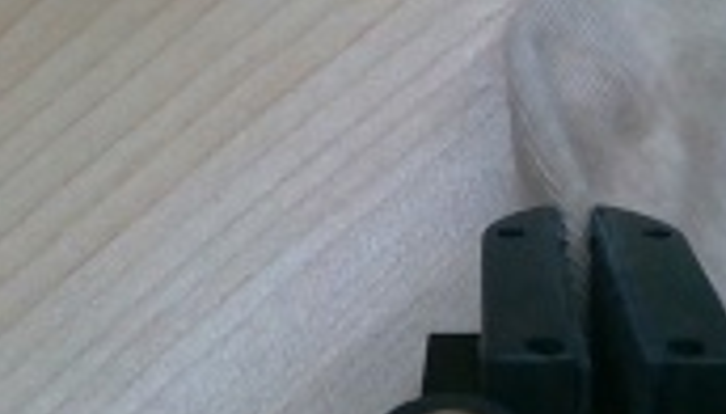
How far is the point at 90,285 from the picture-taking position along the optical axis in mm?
138

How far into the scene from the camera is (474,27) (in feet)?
0.470

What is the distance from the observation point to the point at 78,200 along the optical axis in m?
0.144

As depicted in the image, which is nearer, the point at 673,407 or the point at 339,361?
the point at 673,407

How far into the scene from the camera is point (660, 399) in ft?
0.235

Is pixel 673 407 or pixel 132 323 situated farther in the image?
pixel 132 323

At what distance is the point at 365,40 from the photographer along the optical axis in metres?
0.146

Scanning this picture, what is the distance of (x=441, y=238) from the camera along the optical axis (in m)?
0.130

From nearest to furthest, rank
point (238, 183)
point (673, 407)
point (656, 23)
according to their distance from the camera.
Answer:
point (673, 407) < point (656, 23) < point (238, 183)

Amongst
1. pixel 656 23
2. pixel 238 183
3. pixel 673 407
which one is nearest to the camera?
pixel 673 407

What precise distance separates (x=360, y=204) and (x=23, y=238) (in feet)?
0.167

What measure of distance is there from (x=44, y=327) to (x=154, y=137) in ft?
0.106

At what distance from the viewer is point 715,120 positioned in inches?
4.35

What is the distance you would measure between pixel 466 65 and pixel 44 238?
0.224ft

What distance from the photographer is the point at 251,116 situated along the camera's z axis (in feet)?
0.474

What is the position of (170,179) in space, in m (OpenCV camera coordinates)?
(-0.028, -0.004, 0.143)

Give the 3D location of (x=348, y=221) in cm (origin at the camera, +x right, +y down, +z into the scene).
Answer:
(-0.2, 0.2, 13.4)

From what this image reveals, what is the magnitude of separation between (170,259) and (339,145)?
0.097 feet

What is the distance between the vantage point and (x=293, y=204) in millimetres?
137

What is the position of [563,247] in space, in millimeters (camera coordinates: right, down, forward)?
(21, 4, 93)

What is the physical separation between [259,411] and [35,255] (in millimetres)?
43
